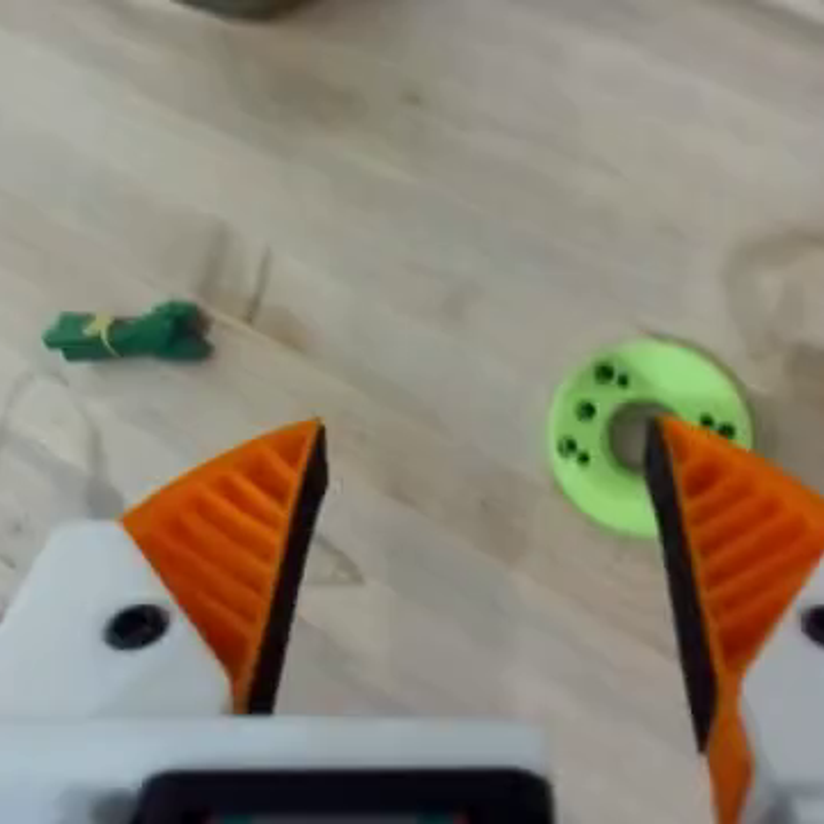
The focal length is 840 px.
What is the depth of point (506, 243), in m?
0.402
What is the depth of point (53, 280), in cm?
51.0
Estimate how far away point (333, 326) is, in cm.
44.1
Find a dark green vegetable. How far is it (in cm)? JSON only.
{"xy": [131, 337], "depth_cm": 45.9}
